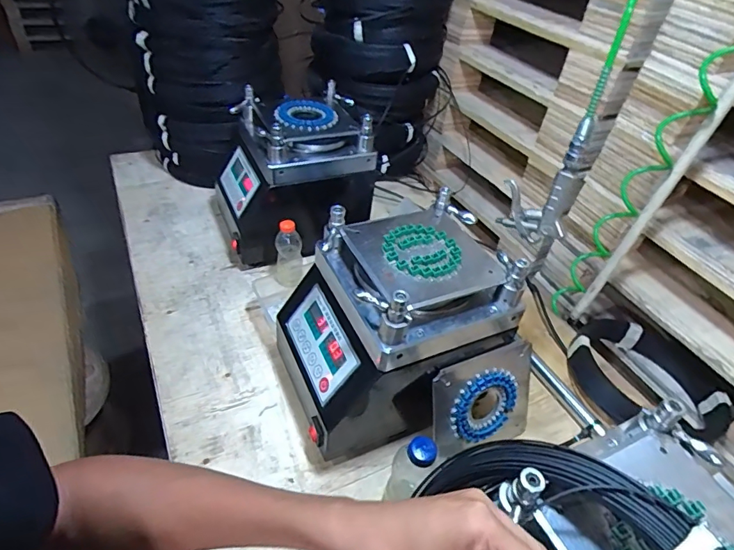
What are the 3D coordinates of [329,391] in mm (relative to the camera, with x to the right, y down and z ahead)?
(-49, 152, 602)

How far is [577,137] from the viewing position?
548mm

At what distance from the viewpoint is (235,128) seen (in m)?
1.015

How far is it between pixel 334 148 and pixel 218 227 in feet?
1.154

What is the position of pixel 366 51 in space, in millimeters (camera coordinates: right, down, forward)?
(-1, -531, 1084)

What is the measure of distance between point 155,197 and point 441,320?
0.823 m

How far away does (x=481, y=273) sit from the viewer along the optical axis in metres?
0.587

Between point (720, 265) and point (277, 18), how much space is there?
97.9 centimetres

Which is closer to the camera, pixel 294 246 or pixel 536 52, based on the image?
pixel 294 246

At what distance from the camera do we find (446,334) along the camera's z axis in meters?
0.563

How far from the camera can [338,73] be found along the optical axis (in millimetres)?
1128

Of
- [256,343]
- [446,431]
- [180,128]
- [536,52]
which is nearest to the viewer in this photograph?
[446,431]

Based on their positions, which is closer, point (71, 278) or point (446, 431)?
point (446, 431)

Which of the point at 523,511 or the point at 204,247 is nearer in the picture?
the point at 523,511

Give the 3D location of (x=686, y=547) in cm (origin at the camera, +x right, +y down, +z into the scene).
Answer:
(21.2, 18.1, 30.4)

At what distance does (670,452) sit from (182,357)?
688mm

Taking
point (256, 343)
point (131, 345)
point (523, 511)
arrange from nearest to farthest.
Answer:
point (523, 511)
point (256, 343)
point (131, 345)

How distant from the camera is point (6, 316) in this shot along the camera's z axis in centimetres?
102.1

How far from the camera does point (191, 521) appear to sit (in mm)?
349

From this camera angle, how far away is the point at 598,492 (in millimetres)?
335

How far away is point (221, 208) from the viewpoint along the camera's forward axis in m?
1.055

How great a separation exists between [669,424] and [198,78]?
3.245 ft

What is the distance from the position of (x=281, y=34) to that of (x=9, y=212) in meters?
0.819
